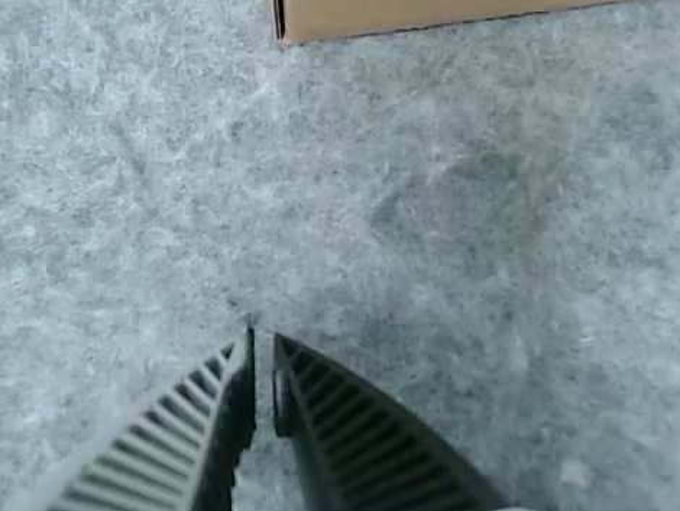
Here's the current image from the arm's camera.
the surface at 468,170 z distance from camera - 156mm
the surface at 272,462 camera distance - 141mm
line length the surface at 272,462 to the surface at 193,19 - 110mm
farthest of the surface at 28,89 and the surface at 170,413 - The surface at 28,89
